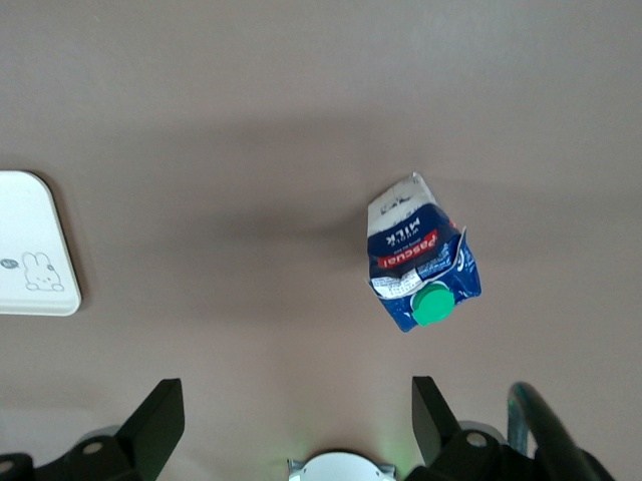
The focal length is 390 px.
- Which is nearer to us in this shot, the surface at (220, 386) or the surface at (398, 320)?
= surface at (398, 320)
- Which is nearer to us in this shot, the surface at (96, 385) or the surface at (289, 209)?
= surface at (289, 209)
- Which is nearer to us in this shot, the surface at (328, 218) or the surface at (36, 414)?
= surface at (328, 218)
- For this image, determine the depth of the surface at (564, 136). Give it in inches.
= 16.8
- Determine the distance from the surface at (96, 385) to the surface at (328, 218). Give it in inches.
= 19.6
